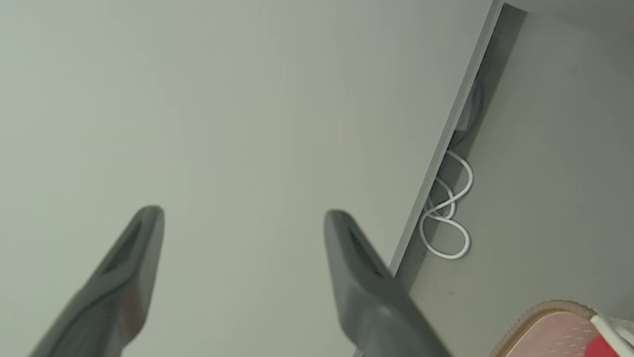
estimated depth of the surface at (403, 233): 85.1cm
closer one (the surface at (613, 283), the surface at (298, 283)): the surface at (613, 283)
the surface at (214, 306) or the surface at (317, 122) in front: the surface at (317, 122)
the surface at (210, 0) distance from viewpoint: 60.0cm
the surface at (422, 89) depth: 73.4cm
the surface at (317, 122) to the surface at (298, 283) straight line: 34.4cm
